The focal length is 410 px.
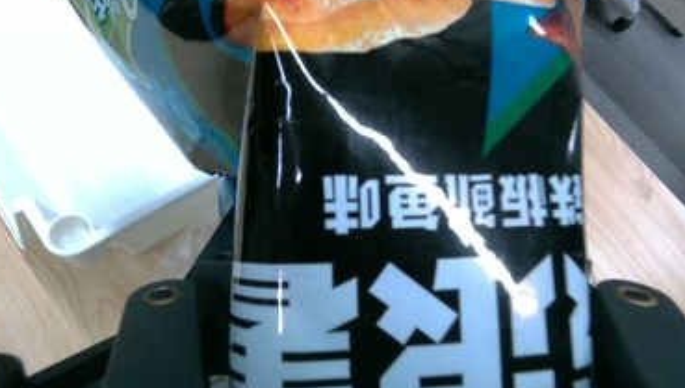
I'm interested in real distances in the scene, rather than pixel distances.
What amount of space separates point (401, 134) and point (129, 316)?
0.055 meters

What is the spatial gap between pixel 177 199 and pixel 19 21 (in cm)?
21.6

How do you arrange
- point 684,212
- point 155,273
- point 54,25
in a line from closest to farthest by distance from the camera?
point 155,273, point 54,25, point 684,212

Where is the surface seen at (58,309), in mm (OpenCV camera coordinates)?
(-161, 65, 226)

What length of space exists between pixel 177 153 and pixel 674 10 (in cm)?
139.9

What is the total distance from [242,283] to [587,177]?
41.2cm

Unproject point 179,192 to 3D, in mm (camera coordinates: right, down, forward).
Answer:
(-78, -1, 191)

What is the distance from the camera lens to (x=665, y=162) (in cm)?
140.7

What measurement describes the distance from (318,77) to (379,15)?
14 millimetres

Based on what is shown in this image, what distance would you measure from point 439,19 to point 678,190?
1.724m

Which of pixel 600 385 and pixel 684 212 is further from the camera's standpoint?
pixel 684 212

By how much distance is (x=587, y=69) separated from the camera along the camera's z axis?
4.889ft

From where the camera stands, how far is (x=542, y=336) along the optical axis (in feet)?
0.200

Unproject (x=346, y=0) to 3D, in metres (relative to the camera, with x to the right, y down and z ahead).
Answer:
(0.001, -0.029, 0.061)

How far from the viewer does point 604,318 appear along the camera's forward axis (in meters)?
0.069

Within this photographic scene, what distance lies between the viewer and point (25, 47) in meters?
0.278

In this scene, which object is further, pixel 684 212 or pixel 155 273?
pixel 684 212

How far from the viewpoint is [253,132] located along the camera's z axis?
0.061 metres

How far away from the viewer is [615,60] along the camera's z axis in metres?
1.561

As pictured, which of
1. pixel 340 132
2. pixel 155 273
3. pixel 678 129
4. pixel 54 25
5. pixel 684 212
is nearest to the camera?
pixel 340 132

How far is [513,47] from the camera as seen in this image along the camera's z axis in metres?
0.063

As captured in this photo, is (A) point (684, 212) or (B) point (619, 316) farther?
(A) point (684, 212)

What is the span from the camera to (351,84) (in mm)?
61
